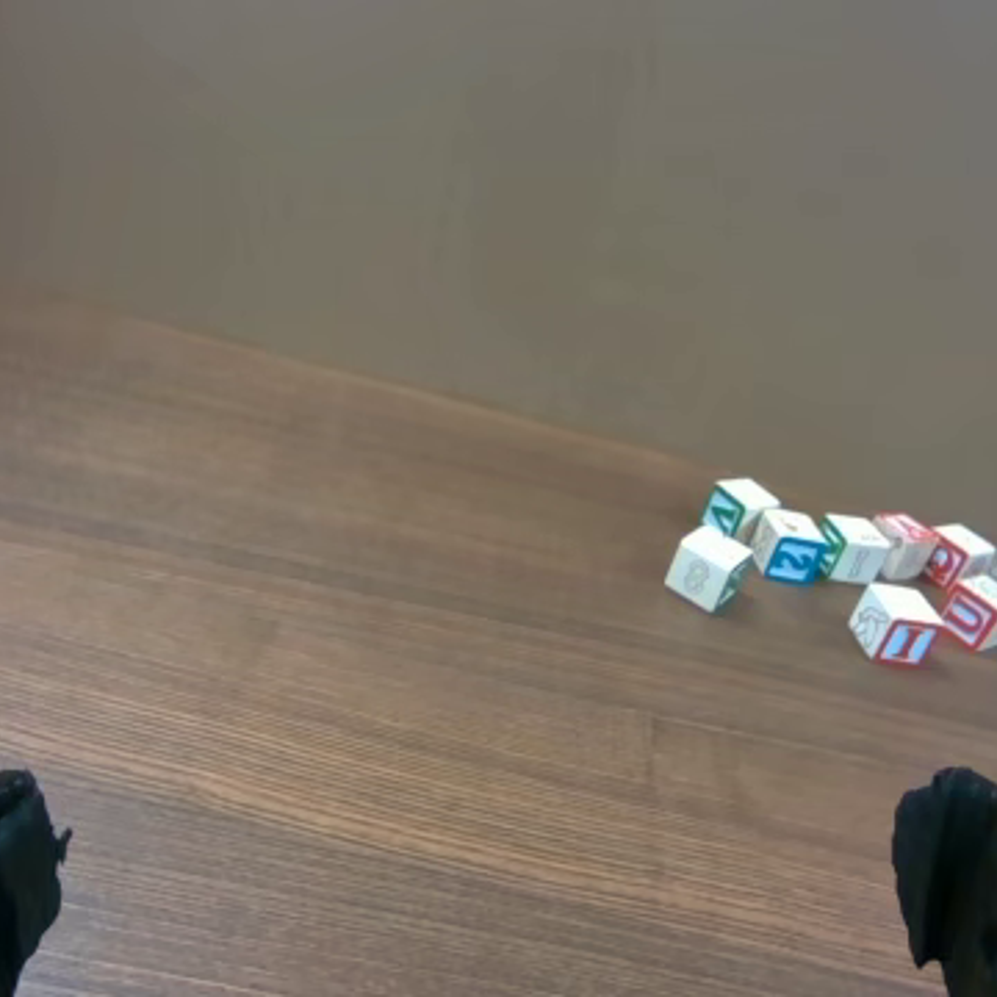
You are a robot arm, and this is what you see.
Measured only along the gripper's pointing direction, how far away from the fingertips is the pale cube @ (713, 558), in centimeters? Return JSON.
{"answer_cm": 33.4}

